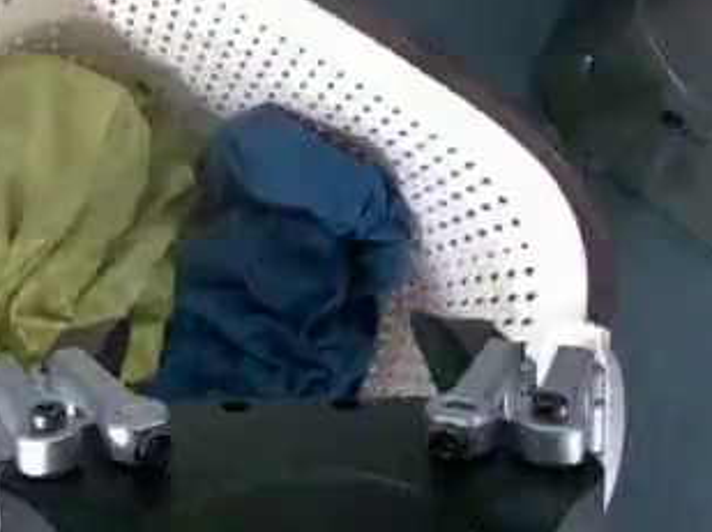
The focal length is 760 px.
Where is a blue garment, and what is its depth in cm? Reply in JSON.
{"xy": [293, 261], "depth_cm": 44.6}
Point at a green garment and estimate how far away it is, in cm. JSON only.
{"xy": [42, 187], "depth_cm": 38.6}
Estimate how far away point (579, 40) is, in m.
0.56
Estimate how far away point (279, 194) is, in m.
0.44
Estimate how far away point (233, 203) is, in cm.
46.3
